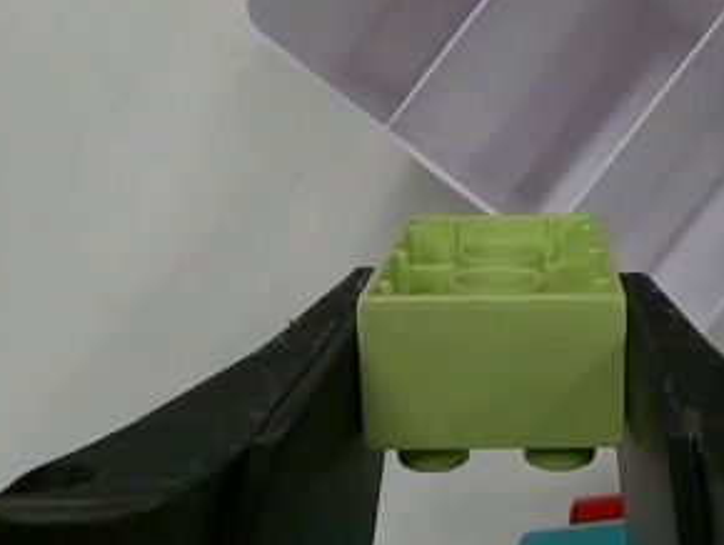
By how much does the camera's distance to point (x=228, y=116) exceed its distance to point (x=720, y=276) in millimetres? 95
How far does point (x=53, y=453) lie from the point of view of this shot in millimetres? 452
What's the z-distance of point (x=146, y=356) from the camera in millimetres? 436
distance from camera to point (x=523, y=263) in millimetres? 138
